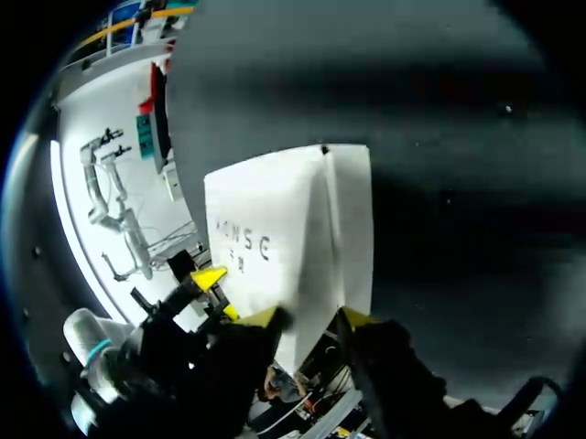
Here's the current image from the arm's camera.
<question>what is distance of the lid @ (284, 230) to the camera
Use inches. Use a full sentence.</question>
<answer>The range from the camera to the lid @ (284, 230) is 4.3 in.</answer>
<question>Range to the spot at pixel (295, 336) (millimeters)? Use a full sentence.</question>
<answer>The estimated depth of the spot at pixel (295, 336) from the camera is 111 mm.</answer>
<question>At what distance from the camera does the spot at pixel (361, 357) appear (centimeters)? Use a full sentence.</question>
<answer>Relative to the camera, the spot at pixel (361, 357) sits at a depth of 6.1 cm.</answer>
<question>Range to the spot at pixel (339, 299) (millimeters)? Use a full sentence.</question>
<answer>From the lens, the spot at pixel (339, 299) is about 116 mm away.</answer>
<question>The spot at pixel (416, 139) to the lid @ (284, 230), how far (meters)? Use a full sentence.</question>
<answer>The actual distance between the spot at pixel (416, 139) and the lid @ (284, 230) is close to 0.090 m.</answer>
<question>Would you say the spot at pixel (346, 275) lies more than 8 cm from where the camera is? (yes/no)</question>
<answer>yes</answer>
